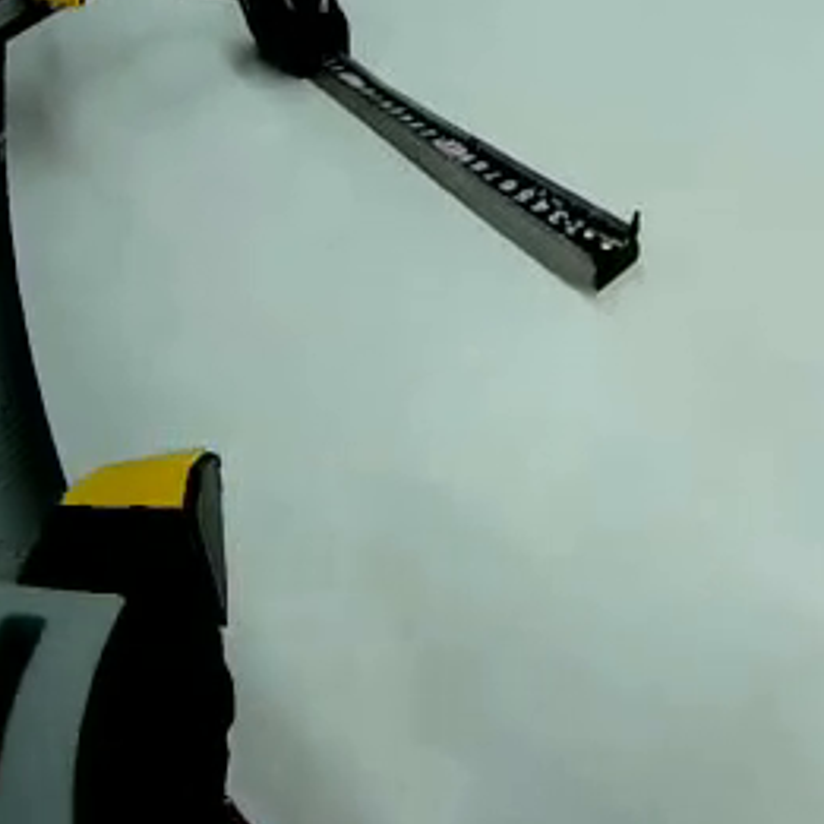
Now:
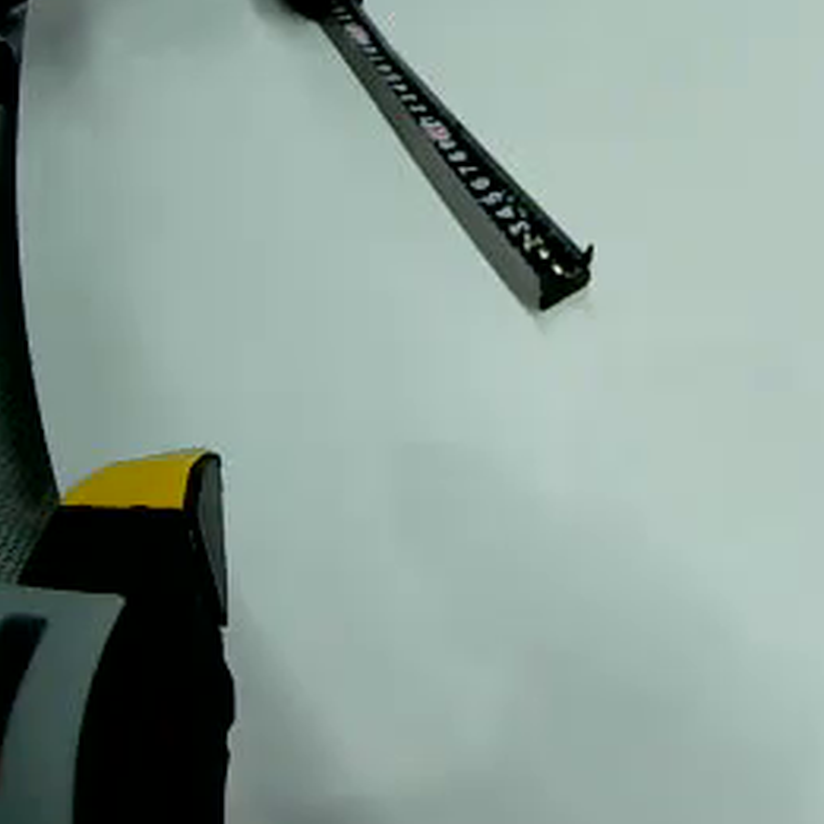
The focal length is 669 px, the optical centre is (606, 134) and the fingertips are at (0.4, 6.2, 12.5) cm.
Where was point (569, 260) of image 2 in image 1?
[617, 235]
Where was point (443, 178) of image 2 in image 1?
[467, 188]
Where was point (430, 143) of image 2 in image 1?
[448, 160]
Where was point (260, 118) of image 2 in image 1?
[259, 168]
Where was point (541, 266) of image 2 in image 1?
[590, 246]
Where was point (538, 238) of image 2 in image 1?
[579, 221]
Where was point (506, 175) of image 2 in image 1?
[533, 173]
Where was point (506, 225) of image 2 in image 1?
[545, 217]
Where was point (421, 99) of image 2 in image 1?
[429, 124]
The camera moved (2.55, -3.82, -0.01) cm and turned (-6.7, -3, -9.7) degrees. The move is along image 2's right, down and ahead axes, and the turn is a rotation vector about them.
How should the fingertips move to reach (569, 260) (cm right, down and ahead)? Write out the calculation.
Match in image 1: (617, 235)
Lens distortion: small
Corrected for the turn = (617, 235) rotated by (6.7, 3, 9.7) degrees = (641, 160)
Disparity in y = 160 - 260 = -100 px
Pixels from centre = 160 - 134 = 26 px
Depth = (focal length * move down - pixels from centre * move ahead) / disparity = (669 * (-3.82) - 26 * (-0.01)) / (-100) = (-2555.58 - (-0.26)) / (-100) = -2555.32 / (-100) = 25.6 cm
Right of the camera = (x - centre x) * depth / focal length = (569 - 606) * 25.6 / 669 = -1.4 cm
Down from the camera = (y - centre y) * depth / focal length = (260 - 134) * 25.6 / 669 = 4.8 cm
Offset = (right, down, depth) - fingertips = (-1.4, 4.8, 25.6) - (0.4, 6.2, 12.5) = (-1.8, -1.4, 13.1) cm
Between the fingers? no
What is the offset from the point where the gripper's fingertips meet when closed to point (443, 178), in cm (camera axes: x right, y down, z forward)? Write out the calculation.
Match in image 1: (467, 188)
Lens distortion: small
Corrected for the turn = (467, 188) rotated by (6.7, 3, 9.7) degrees = (503, 89)
Disparity in y = 89 - 178 = -89 px
Pixels from centre = 89 - 134 = -45 px
Depth = (focal length * move down - pixels from centre * move ahead) / disparity = (669 * (-3.82) - (-45) * (-0.01)) / (-89) = (-2555.58 - 0.45) / (-89) = -2556.03 / (-89) = 28.7 cm
Right of the camera: about -7.2 cm
Down from the camera: about 1.9 cm
Offset = (right, down, depth) - fingertips = (-7.2, 1.9, 28.7) - (0.4, 6.2, 12.5) = (-7.6, -4.3, 16.2) cm
Between the fingers? no
